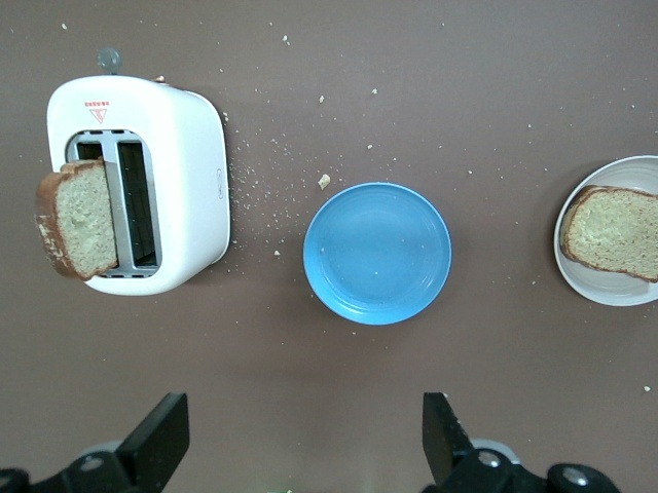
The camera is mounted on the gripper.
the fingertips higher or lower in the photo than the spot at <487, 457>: higher
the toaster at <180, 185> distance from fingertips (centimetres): 30.5
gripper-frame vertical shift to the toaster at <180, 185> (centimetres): up by 10.7
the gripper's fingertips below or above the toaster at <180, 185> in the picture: below
